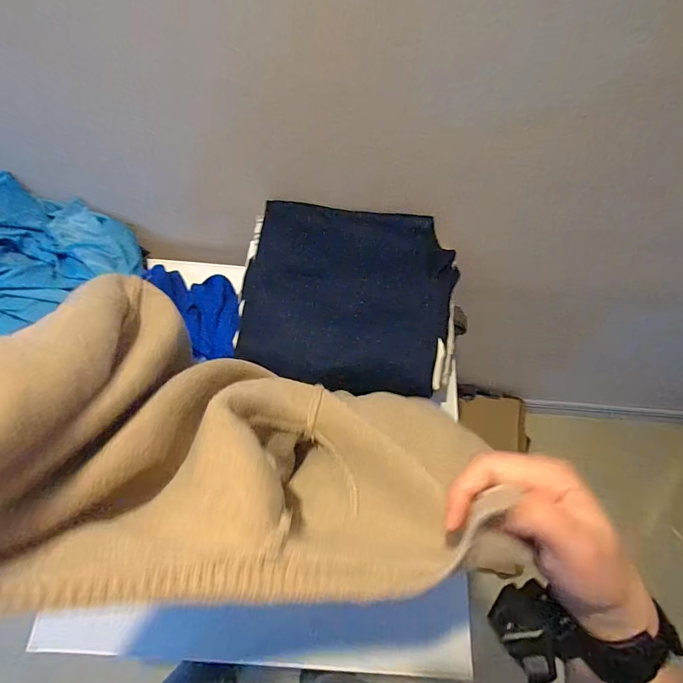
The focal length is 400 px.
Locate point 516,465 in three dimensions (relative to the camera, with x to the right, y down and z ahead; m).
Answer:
(0.096, 0.068, 0.222)

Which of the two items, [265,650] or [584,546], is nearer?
[584,546]

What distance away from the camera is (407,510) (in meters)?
0.30

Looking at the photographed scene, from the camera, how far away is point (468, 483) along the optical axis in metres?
0.22

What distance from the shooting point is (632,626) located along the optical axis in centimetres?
23.0

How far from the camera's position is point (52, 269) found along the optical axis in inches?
24.39

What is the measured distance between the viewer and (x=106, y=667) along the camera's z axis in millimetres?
616

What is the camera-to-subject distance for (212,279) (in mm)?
682

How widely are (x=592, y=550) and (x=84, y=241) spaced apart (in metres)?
0.76

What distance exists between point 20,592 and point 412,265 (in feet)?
1.75

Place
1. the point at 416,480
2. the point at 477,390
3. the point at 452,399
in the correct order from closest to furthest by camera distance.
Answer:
1. the point at 416,480
2. the point at 452,399
3. the point at 477,390

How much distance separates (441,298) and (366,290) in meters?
0.11

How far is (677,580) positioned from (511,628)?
1642 mm

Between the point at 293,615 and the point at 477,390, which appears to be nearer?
the point at 293,615

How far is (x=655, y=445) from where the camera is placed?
5.057 ft

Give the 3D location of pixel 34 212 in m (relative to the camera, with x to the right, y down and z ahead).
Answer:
(-0.481, -0.203, 0.636)

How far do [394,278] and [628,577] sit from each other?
0.45 metres

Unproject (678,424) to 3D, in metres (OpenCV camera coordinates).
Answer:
(1.240, 0.305, 1.488)

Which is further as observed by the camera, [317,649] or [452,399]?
[452,399]

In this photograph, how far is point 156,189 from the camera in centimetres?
70.2

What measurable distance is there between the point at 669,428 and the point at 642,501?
11.43 inches

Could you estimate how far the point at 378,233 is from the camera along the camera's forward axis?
618 millimetres

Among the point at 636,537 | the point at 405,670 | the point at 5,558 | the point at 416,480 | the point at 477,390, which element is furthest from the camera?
the point at 636,537
